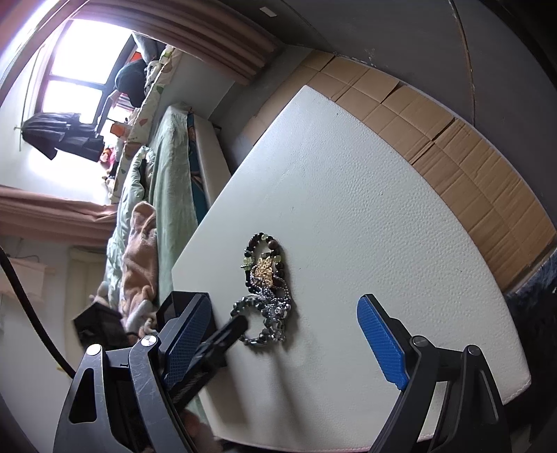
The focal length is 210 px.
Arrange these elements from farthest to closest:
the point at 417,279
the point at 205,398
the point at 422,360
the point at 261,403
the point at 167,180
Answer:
the point at 167,180 → the point at 205,398 → the point at 261,403 → the point at 417,279 → the point at 422,360

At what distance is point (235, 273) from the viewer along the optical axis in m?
0.257

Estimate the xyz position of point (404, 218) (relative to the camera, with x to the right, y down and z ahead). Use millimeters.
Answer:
(82, -15, 127)

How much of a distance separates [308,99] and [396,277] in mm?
204

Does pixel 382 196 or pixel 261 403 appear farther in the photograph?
pixel 261 403

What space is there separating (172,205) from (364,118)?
27.38 inches

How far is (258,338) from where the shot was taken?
0.685 ft

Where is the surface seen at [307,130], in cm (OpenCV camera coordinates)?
(2.6, -11.3, 20.1)

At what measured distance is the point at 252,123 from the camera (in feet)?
3.687

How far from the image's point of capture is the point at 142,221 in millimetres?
610

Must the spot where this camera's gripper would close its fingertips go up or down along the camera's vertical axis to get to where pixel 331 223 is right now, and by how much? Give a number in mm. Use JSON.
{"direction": "up", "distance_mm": 50}

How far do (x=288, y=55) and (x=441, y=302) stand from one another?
1.551m

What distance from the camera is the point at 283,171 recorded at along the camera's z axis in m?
0.220

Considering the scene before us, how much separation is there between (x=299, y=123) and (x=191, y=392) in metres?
0.264

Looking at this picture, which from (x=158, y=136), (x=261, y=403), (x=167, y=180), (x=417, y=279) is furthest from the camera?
(x=158, y=136)

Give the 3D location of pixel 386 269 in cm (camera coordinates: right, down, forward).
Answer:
(7.1, 2.0, 13.2)

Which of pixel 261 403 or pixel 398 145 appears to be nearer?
pixel 261 403

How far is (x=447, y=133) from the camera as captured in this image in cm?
41.7

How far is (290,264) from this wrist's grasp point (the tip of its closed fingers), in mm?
70

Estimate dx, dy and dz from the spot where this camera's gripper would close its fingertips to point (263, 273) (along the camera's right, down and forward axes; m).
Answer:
(-0.019, -0.003, 0.085)

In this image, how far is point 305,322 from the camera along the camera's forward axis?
17.5 centimetres

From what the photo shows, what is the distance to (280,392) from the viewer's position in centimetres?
17.9

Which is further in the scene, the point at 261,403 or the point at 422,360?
the point at 261,403

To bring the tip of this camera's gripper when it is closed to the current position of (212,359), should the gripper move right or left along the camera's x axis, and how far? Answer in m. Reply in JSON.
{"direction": "left", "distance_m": 0.054}

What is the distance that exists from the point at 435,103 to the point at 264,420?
84.6 cm

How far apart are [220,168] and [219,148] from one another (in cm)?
25.1

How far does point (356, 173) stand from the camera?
157 mm
